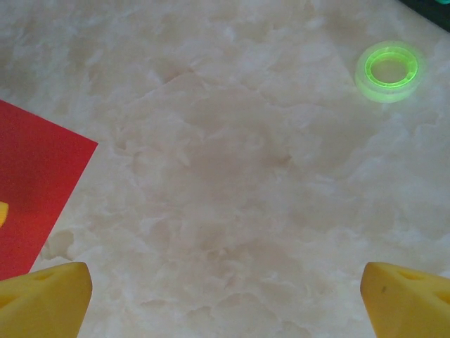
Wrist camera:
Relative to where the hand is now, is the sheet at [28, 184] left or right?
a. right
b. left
b. left
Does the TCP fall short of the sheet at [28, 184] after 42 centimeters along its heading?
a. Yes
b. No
b. No
